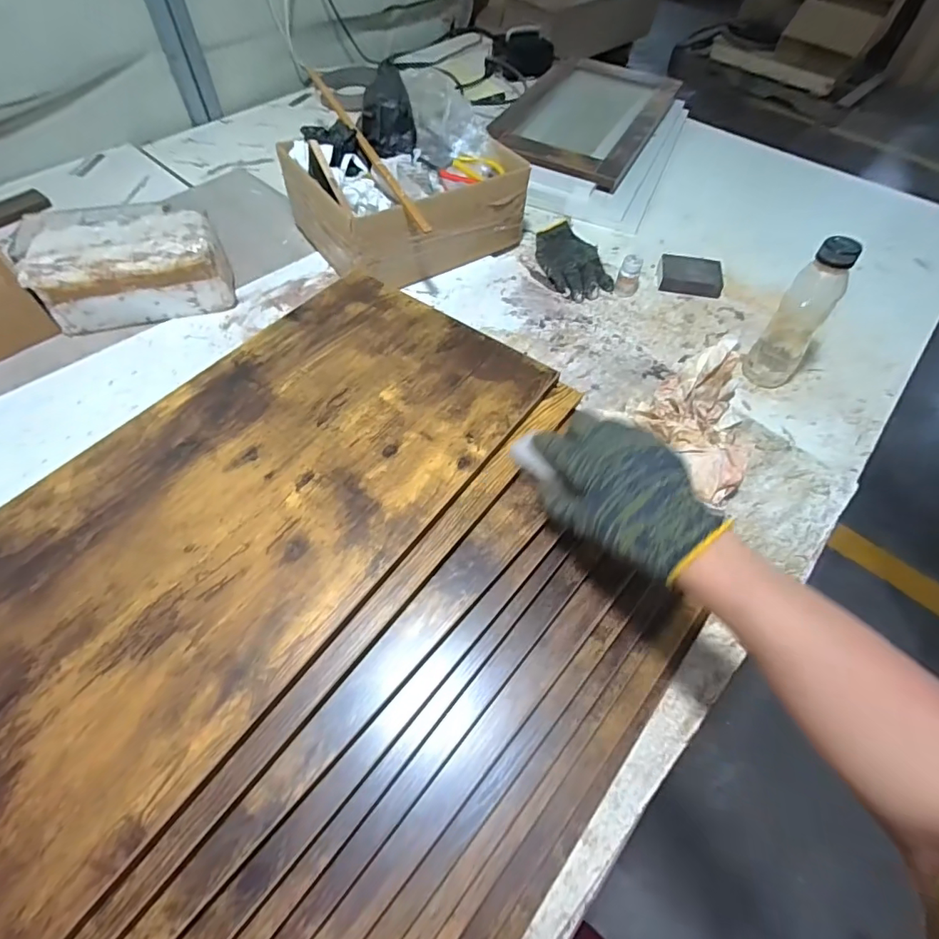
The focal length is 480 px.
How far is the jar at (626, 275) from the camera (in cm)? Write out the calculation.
Edge pixels: (632, 254), (624, 297)
Physical size ≈ 6.9 cm
Apparent size = sqrt((632 - 624)^2 + (297 - 254)^2) = 44 px
Depth = focal length * physical size / apparent size = 480 * 6.9 / 44 = 75.3 cm
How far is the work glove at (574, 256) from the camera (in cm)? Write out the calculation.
Edge pixels: (552, 226), (591, 299)
Physical size ≈ 14.3 cm
Apparent size = sqrt((591 - 552)^2 + (299 - 226)^2) = 83 px
Depth = focal length * physical size / apparent size = 480 * 14.3 / 83 = 82.7 cm
